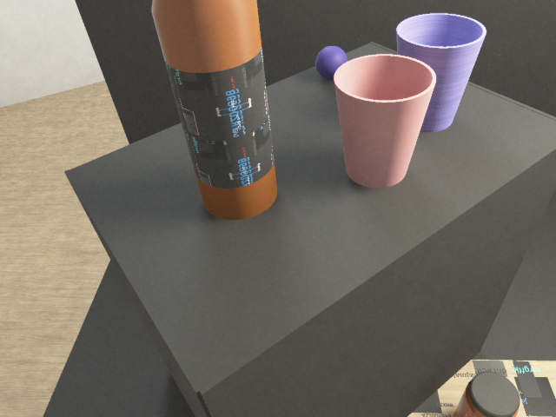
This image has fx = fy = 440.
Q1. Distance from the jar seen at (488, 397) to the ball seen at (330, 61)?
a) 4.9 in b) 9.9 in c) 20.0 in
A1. c)

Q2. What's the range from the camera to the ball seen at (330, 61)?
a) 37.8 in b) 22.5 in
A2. b)

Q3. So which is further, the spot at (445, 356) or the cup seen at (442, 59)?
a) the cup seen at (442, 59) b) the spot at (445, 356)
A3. b)

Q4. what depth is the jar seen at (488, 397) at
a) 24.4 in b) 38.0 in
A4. a)

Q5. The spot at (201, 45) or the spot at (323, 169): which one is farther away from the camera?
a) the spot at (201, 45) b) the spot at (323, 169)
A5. b)

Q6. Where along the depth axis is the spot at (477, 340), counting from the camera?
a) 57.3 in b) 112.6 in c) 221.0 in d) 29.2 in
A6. d)

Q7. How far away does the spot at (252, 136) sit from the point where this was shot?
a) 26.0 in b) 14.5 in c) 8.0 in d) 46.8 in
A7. b)

